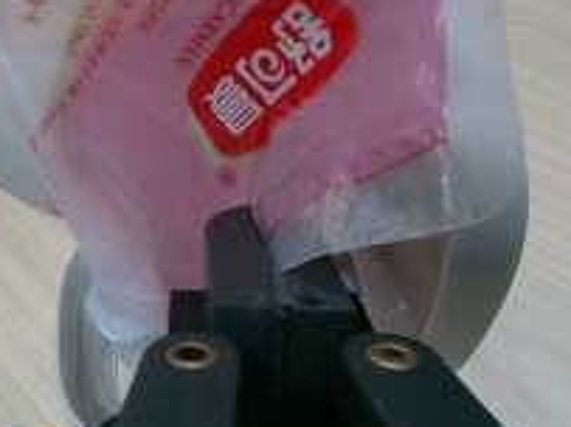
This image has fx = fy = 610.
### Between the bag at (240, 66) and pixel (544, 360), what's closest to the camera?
the bag at (240, 66)

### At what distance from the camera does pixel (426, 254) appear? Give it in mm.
approximately 101 mm

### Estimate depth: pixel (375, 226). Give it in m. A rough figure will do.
approximately 0.09 m

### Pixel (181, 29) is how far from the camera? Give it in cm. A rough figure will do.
approximately 10 cm

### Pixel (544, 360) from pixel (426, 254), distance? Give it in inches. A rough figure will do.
approximately 7 in

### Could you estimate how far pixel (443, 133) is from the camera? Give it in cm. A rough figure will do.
approximately 9 cm

